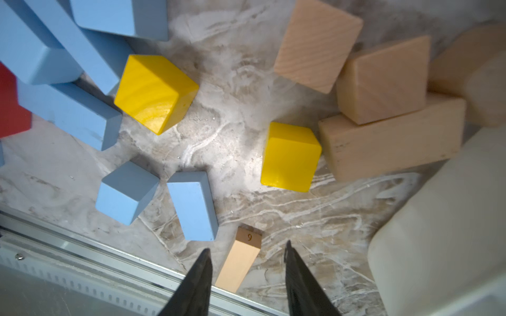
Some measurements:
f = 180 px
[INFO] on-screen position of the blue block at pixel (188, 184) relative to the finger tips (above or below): above
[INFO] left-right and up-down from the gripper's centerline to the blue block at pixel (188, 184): left 48 mm, then up 9 mm
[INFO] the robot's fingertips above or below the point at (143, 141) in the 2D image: below
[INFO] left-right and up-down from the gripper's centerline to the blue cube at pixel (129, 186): left 93 mm, then up 9 mm
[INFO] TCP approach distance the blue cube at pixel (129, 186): 49 mm
